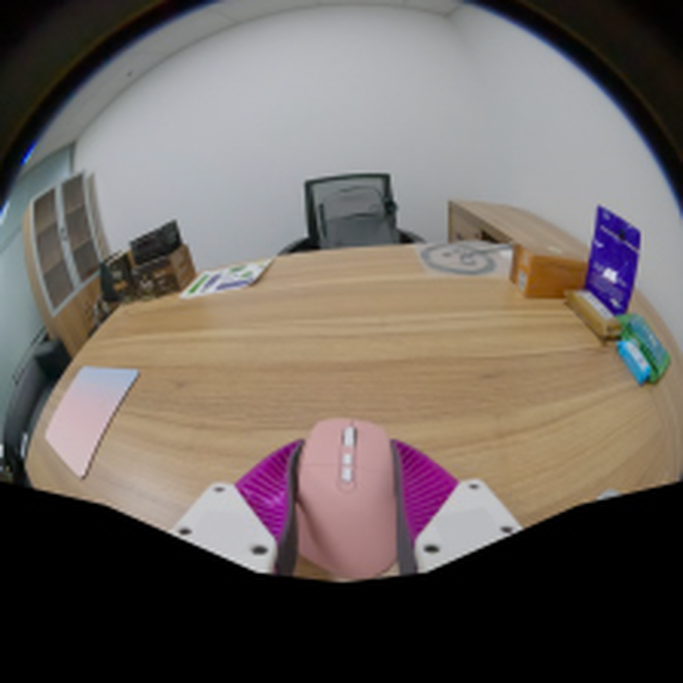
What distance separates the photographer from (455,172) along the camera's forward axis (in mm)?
1300

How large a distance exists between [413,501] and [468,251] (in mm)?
559

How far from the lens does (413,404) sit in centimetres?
23.4

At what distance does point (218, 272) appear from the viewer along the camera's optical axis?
0.597m

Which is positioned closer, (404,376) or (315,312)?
(404,376)

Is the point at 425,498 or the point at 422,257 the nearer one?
the point at 425,498

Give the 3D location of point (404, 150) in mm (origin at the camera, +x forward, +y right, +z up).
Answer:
(1266, 371, 1138)

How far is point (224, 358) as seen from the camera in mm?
323

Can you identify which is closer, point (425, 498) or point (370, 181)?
point (425, 498)

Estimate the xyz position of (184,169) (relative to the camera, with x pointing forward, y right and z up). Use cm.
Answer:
(133.5, -112.4, 122.4)

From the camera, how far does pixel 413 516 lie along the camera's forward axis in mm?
77

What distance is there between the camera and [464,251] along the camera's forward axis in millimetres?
515

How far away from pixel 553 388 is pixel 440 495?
22.1cm

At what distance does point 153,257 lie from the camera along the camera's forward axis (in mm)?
502

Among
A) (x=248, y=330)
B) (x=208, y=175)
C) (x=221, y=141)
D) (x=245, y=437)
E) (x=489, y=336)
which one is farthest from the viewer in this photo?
(x=208, y=175)

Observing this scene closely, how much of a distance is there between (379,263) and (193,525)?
1.654ft

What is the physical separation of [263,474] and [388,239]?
1.086m

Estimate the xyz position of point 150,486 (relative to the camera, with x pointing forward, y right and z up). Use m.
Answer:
(0.175, -0.185, -0.141)

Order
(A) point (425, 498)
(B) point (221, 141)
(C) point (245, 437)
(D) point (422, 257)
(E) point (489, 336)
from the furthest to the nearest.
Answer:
1. (B) point (221, 141)
2. (D) point (422, 257)
3. (E) point (489, 336)
4. (C) point (245, 437)
5. (A) point (425, 498)

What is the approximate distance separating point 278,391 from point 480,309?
0.941ft

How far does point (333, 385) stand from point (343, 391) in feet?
0.044

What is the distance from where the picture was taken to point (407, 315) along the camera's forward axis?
1.140 ft

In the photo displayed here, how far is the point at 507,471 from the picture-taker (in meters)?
0.161
